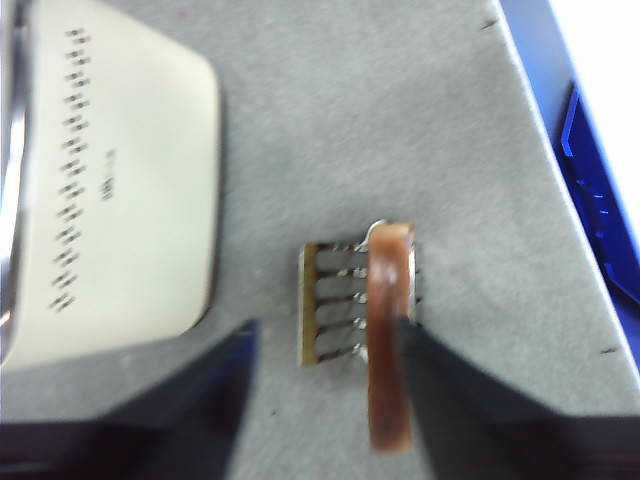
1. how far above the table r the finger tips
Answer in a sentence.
To bring its tips level with the table, the hand must descend 8.0 inches.
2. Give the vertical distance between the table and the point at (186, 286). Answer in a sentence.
Relative to the table, the height of the point at (186, 286) is 1.9 inches.
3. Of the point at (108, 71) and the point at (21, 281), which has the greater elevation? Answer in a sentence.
Of the point at (108, 71) and the point at (21, 281), the point at (21, 281) is higher.
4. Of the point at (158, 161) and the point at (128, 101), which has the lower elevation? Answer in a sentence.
Of the point at (158, 161) and the point at (128, 101), the point at (158, 161) is lower.
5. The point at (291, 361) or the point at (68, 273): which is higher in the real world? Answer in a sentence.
Of the point at (291, 361) and the point at (68, 273), the point at (68, 273) is higher.
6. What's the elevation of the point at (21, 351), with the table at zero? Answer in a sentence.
The point at (21, 351) is 6.4 inches above the table.
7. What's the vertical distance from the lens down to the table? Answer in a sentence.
The lens's height over the table is 12.3 inches.
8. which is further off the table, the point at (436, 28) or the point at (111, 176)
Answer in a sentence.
Of the point at (436, 28) and the point at (111, 176), the point at (111, 176) is higher.
